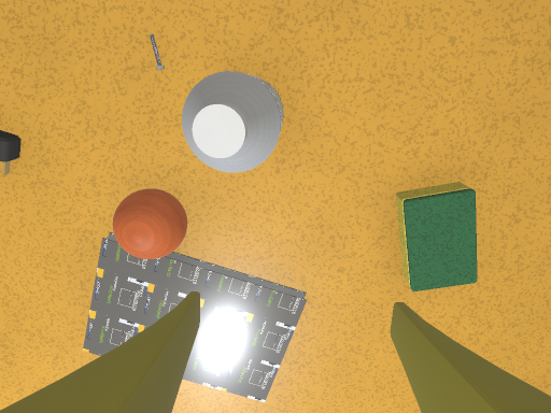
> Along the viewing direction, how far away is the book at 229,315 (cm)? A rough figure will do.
roughly 39 cm
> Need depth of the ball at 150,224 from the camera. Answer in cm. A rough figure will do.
roughly 30 cm
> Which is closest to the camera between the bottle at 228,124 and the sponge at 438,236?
the bottle
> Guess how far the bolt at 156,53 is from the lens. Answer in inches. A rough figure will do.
roughly 12 in
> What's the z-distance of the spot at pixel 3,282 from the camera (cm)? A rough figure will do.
roughly 40 cm
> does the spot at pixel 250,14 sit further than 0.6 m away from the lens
nope
